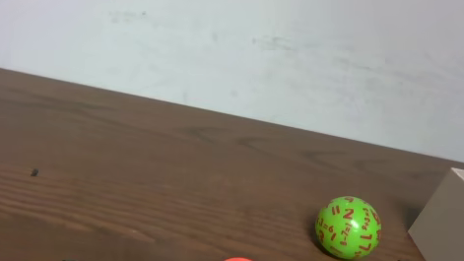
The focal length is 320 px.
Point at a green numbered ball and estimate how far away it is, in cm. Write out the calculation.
Position in the image: (349, 222)
Endpoints: (315, 228), (380, 228)
Size in the image = 380 − 315 = 65 px
True size ≈ 6.4 cm
Depth = focal length × true size ÷ size in the image = 320 × 6.4 ÷ 65 = 31.5 cm
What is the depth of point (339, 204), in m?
0.328
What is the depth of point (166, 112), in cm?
55.8
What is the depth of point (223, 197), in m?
0.395
